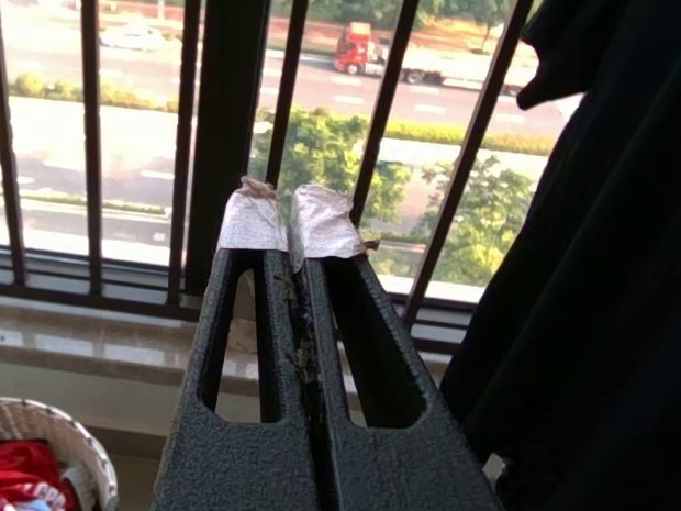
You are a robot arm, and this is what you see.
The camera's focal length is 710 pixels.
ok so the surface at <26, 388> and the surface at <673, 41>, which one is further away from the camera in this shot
the surface at <26, 388>
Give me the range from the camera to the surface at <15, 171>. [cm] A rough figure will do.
approx. 103 centimetres
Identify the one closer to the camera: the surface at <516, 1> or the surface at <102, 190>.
the surface at <516, 1>
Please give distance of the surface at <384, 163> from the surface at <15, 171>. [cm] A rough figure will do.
approx. 56 centimetres
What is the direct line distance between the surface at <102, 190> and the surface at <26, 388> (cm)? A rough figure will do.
approx. 38 centimetres
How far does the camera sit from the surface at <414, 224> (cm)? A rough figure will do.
approx. 110 centimetres
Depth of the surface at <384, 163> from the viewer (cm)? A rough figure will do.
approx. 101 centimetres
